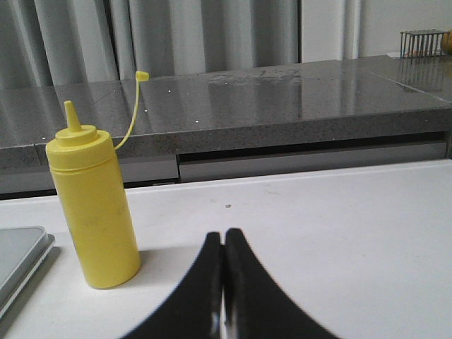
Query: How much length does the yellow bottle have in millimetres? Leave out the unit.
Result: 202
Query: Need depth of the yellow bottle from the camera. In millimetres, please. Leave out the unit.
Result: 331
